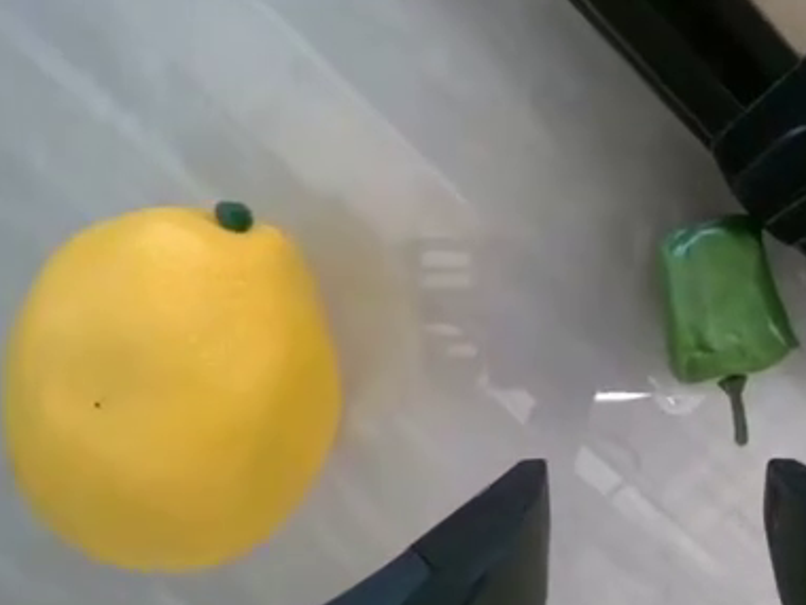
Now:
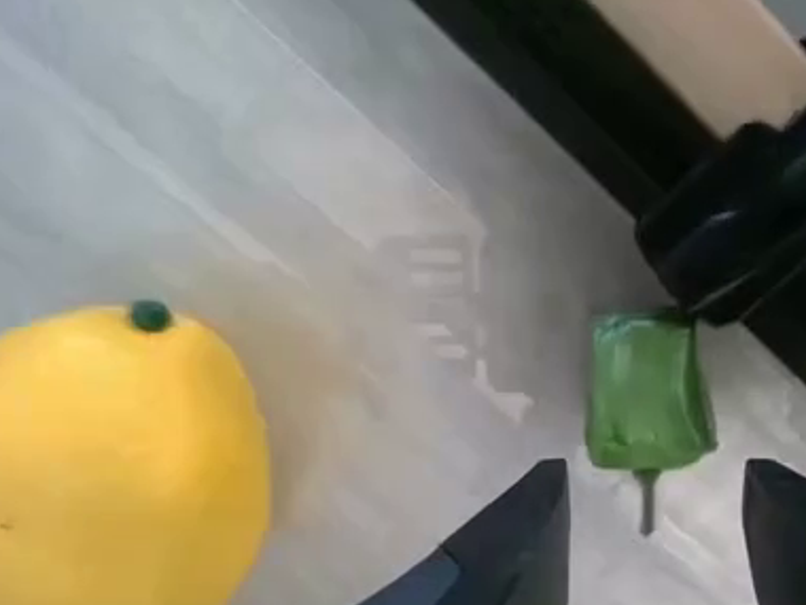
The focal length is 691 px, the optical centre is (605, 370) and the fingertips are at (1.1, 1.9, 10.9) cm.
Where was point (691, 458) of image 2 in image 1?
[778, 357]
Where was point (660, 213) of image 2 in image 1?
[739, 122]
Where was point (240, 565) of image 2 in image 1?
[310, 471]
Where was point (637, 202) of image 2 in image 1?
[714, 123]
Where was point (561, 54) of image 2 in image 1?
out of view
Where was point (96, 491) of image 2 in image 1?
[181, 380]
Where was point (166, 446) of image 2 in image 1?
[244, 345]
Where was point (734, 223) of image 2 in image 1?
out of view
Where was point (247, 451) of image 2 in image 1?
[319, 356]
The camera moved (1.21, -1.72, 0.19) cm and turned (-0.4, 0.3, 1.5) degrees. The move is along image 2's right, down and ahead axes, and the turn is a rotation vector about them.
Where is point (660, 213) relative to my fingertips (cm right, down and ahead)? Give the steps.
Same point in image 1: (739, 122)
Lens distortion: small
Corrected for the turn = (739, 122) rotated by (0.4, -0.3, -1.5) degrees = (729, 113)
Parallax in y = 113 − 213 = -100 px
Pixels from centre = 113 − 370 = -257 px
Depth = (focal length × move down − pixels from centre × move ahead) ÷ parallax = (691 × (-1.72) − (-257) × 0.19) ÷ (-100) = (-1188.52 − (-48.83)) ÷ (-100) = -1139.69 ÷ (-100) = 11.4 cm
Right of the camera = (x − centre x) × depth ÷ focal length = (660 − 605) × 11.4 ÷ 691 = 0.9 cm
Down from the camera = (y − centre y) × depth ÷ focal length = (213 − 370) × 11.4 ÷ 691 = -2.6 cm
From the fingertips = (right, down, depth) − fingertips = (0.9, -2.6, 11.4) − (1.1, 1.9, 10.9) = (-0.2, -4.5, 0.5) cm
Would the fingertips close on that exact spot? no
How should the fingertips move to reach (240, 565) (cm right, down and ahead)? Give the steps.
Same point in image 1: (310, 471)
Lens distortion: small
Corrected for the turn = (310, 471) rotated by (0.4, -0.3, -1.5) degrees = (309, 474)
Parallax in y = 474 − 565 = -91 px
Pixels from centre = 474 − 370 = 104 px
Depth = (focal length × move down − pixels from centre × move ahead) ÷ parallax = (691 × (-1.72) − 104 × 0.19) ÷ (-91) = (-1188.52 − 19.76) ÷ (-91) = -1208.28 ÷ (-91) = 13.3 cm
Right of the camera = (x − centre x) × depth ÷ focal length = (240 − 605) × 13.3 ÷ 691 = -7.0 cm
Down from the camera = (y − centre y) × depth ÷ focal length = (565 − 370) × 13.3 ÷ 691 = 3.8 cm
From the fingertips = (right, down, depth) − fingertips = (-7.0, 3.8, 13.3) − (1.1, 1.9, 10.9) = (-8.1, 1.9, 2.4) cm
Would the fingertips close on that exact spot? no
